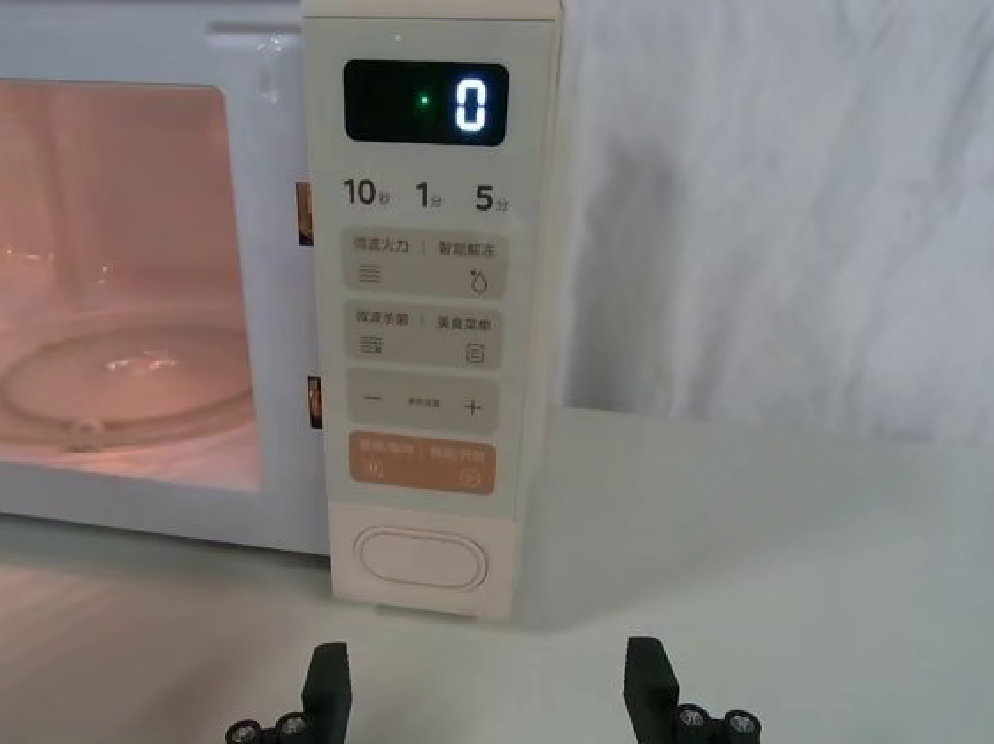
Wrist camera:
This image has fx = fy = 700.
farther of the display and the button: The button
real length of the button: 56 mm
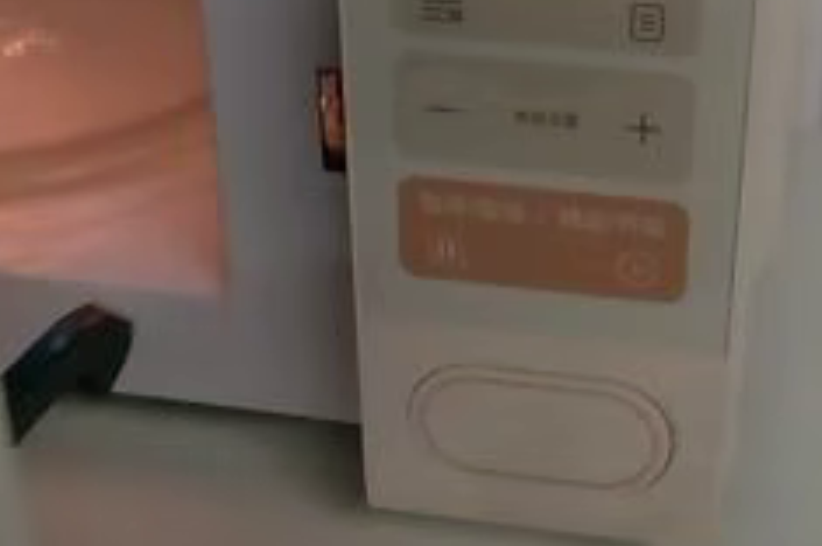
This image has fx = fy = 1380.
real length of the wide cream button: 58 mm
